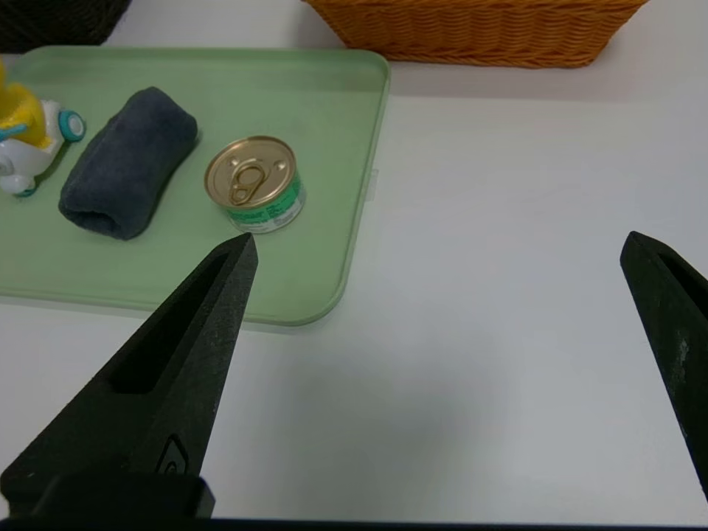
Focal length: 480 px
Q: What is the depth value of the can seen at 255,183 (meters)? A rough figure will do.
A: Around 0.34 m.
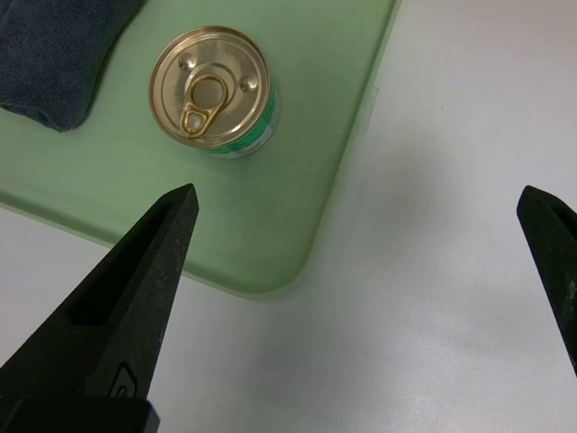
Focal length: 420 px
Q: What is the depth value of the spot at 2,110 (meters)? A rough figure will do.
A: Around 0.29 m.
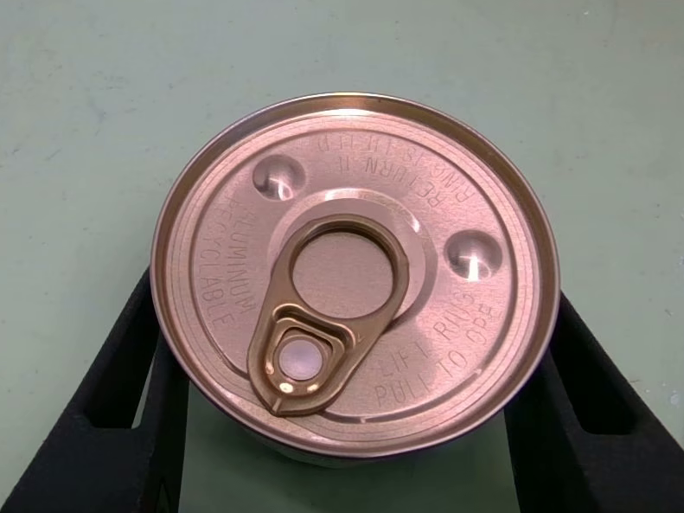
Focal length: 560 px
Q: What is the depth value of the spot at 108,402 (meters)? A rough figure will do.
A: Around 0.09 m.
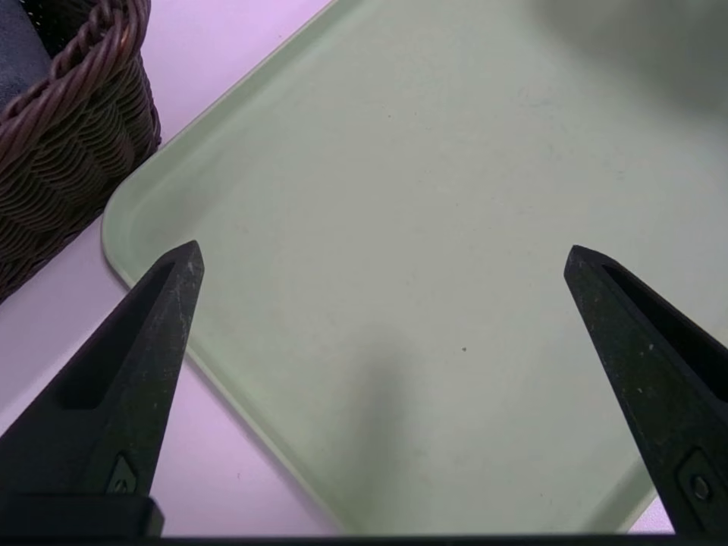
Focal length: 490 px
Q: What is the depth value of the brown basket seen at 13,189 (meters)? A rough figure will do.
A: Around 0.19 m.
